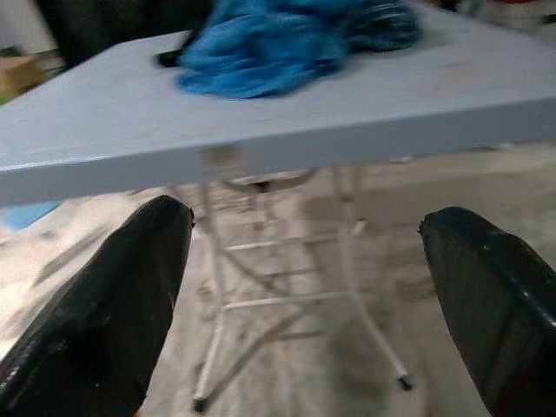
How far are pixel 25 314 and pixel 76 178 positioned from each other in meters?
1.13

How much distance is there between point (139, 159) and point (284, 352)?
752 millimetres

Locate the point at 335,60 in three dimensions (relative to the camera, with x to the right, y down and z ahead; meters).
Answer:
(0.069, -0.174, 0.417)

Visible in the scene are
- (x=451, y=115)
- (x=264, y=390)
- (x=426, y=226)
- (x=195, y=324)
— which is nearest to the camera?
(x=426, y=226)

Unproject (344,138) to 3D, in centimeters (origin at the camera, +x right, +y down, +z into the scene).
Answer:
(6.0, -6.2, 31.8)

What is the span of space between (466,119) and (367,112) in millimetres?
85

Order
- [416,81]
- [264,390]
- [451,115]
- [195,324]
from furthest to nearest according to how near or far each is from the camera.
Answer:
[195,324] > [264,390] > [416,81] > [451,115]

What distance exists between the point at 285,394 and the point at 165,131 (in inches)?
29.00

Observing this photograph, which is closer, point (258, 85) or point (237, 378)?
point (258, 85)

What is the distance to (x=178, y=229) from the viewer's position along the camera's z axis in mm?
89

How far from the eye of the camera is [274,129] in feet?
1.08

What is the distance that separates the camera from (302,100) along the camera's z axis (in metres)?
0.37

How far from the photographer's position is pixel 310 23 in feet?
1.35

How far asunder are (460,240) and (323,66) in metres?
0.38

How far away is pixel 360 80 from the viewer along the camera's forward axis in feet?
1.30

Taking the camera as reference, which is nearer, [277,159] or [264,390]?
[277,159]

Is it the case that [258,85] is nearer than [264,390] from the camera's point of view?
Yes

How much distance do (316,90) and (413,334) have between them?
77.0 centimetres

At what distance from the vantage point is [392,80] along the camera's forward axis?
0.39 m

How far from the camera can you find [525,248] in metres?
0.07

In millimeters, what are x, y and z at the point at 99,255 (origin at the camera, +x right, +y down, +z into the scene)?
(-35, 9, 68)

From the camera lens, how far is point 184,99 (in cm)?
44.4

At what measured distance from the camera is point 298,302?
105.2 cm
